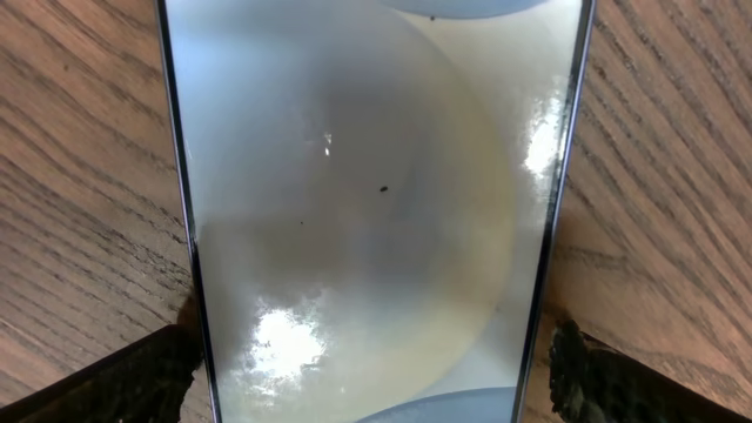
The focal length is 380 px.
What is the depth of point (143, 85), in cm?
7.9
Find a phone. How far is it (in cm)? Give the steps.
Position in the image: (371, 113)
Endpoints: (185, 211), (556, 211)
Apparent span = 556 - 185 = 371 px
Actual span ≈ 8.3 cm
Depth = focal length × actual span / apparent span = 380 × 8.3 / 371 = 8.5 cm
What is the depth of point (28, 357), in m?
0.100
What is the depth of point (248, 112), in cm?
7.8
